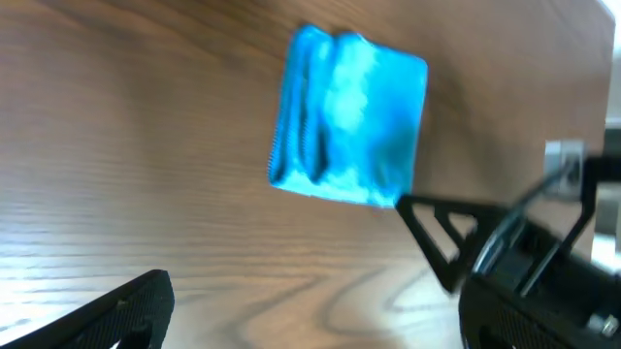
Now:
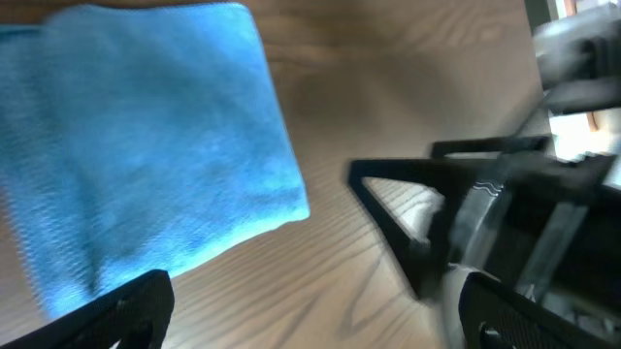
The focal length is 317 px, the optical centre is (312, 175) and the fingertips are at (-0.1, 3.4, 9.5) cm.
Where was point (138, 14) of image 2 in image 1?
[378, 49]
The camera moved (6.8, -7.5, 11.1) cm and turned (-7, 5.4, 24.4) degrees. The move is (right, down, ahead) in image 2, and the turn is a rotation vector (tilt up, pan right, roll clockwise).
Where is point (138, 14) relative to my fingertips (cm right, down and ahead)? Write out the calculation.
In image 1: (378, 49)
Lens distortion: small
Corrected for the turn = (378, 49) rotated by (7, -5.4, -24.4) degrees = (282, -7)
Parallax in x = 282 - 138 = 144 px
Pixels from centre = 282 - 312 = -30 px
Depth = (focal length * move right - pixels from centre * move ahead) / parallax = (317 * 6.8 - (-30) * 11.1) / 144 = (2155.6 - (-333)) / 144 = 2488.6 / 144 = 17.3 cm
Right of the camera: about -9.7 cm
Down from the camera: about -8.9 cm
Offset = (right, down, depth) - fingertips = (-9.7, -8.9, 17.3) - (-0.1, 3.4, 9.5) = (-9.6, -12.3, 7.8) cm
If I closed now, would that point be between the fingertips? no
